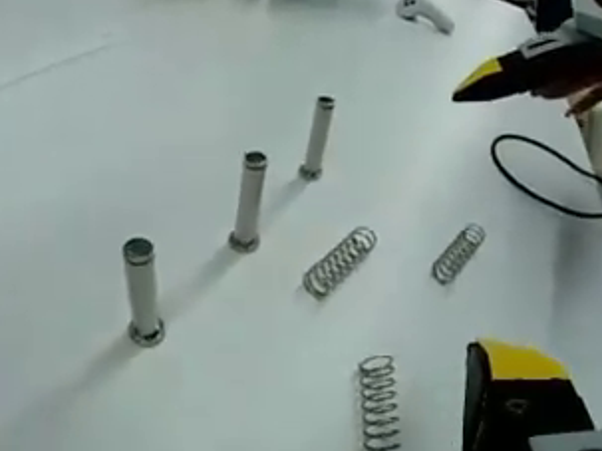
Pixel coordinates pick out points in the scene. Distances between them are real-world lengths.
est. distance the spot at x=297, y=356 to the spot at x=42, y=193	18 centimetres
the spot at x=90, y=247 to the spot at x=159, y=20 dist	44 centimetres
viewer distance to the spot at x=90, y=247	21 centimetres
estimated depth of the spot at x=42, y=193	23 centimetres
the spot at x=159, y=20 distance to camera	52 centimetres
